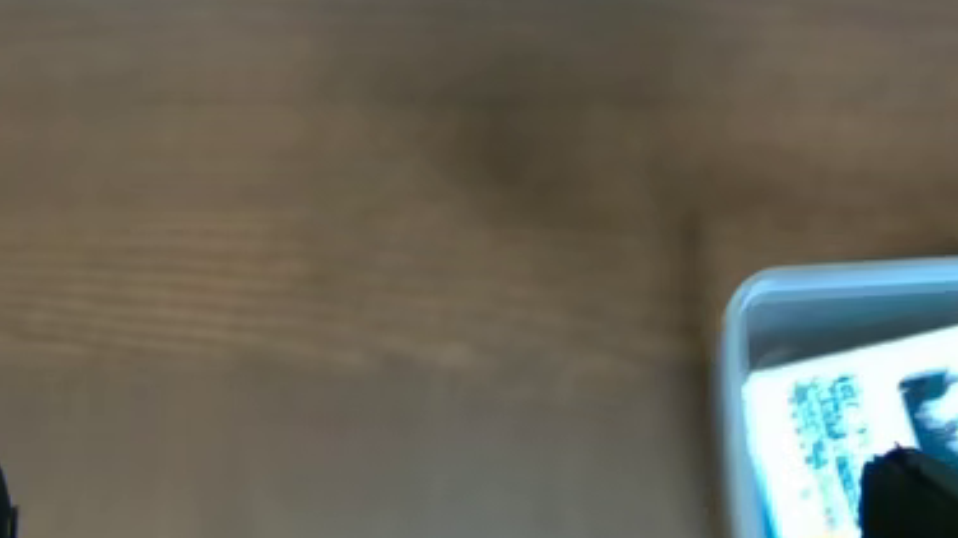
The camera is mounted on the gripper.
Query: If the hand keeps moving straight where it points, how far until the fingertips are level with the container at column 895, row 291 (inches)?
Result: 7.8 in.
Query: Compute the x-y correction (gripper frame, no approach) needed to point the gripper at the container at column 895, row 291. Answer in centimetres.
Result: Right 16.7 cm / down 9.9 cm.
